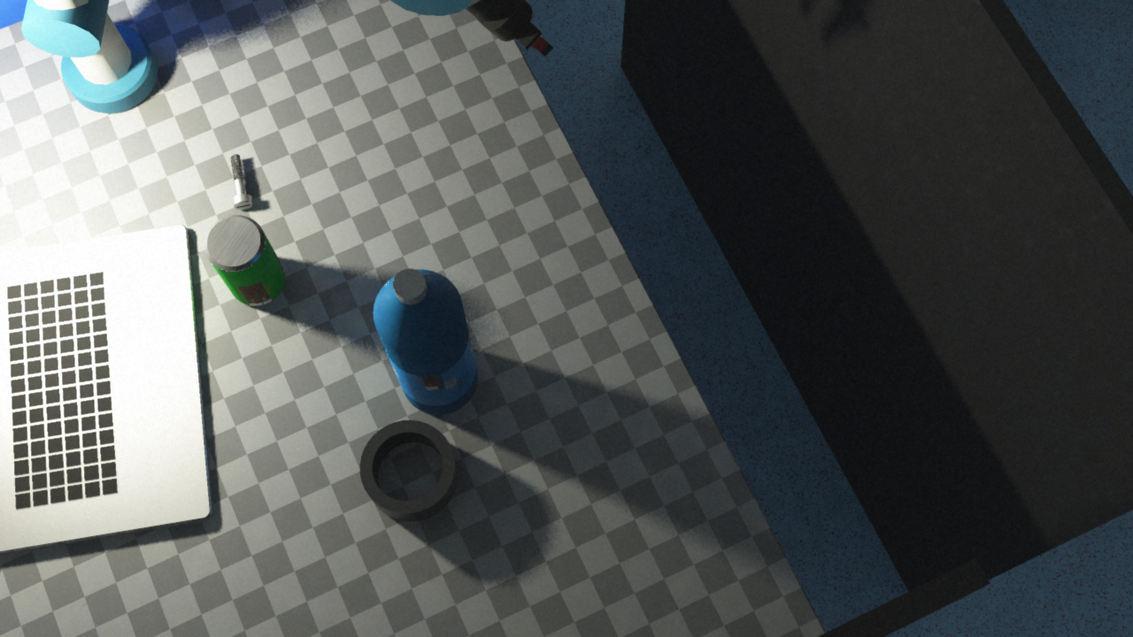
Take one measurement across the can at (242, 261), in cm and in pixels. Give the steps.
Actual size ≈ 6.3 cm
Edge pixels: (220, 275), (271, 245)
Size in the image = √((271 - 220)² + (275 - 245)²) = 59 px
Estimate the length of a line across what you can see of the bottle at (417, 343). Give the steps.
Actual size ≈ 8.4 cm
Edge pixels: (386, 351), (468, 330)
Size in the image = √((468 - 386)² + (351 - 330)²) = 85 px
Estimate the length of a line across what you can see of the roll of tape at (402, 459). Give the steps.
Actual size ≈ 11.0 cm
Edge pixels: (381, 428), (437, 512)
Size in the image = √((437 - 381)² + (512 - 428)²) = 101 px
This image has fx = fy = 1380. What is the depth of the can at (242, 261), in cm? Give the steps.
Distance = focal length · actual size / size in the image = 1380 · 6.3 / 59 = 147.4 cm
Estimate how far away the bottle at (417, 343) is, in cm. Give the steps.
Distance = focal length · actual size / size in the image = 1380 · 8.4 / 85 = 136.4 cm
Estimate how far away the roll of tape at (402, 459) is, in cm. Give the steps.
Distance = focal length · actual size / size in the image = 1380 · 11.0 / 101 = 150.3 cm
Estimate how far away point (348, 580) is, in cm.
149.5
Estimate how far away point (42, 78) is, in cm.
169.3
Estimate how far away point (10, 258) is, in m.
1.60
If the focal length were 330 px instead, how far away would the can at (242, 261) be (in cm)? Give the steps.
Distance = focal length · actual size / size in the image = 330 · 6.3 / 59 = 35.2 cm
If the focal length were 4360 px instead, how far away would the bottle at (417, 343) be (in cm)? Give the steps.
Distance = focal length · actual size / size in the image = 4360 · 8.4 / 85 = 430.9 cm
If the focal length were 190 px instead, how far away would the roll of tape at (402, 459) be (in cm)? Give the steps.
Distance = focal length · actual size / size in the image = 190 · 11.0 / 101 = 20.7 cm
